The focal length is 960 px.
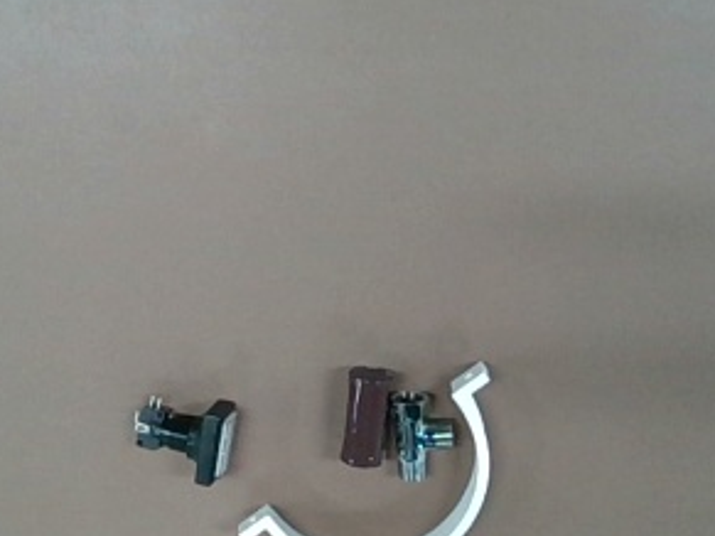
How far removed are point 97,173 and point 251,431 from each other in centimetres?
19.8

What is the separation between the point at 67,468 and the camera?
2.106 feet

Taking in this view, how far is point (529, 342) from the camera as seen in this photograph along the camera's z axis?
24.69 inches

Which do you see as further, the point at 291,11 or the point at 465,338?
the point at 465,338

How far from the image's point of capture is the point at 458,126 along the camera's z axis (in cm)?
60.1

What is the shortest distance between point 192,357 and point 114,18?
0.221 meters

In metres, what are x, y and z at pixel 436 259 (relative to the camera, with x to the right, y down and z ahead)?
(0.050, -0.005, 0.616)

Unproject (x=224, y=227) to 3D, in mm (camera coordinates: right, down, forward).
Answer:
(-86, -25, 612)

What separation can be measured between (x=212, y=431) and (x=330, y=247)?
5.57 inches

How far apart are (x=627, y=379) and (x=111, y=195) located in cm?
35.7

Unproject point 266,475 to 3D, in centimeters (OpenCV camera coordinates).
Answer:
(-6.3, 14.2, 64.3)

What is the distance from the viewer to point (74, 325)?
0.623 metres

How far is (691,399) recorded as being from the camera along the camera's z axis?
0.635 metres

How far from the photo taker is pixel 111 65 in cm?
59.2

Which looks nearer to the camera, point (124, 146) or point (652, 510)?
point (124, 146)

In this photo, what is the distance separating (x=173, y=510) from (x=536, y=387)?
262 mm

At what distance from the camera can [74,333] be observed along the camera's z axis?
0.624 meters

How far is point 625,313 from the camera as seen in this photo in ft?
2.047

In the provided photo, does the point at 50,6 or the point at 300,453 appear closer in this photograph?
the point at 50,6

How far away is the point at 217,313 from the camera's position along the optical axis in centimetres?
62.2

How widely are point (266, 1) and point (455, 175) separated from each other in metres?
0.158
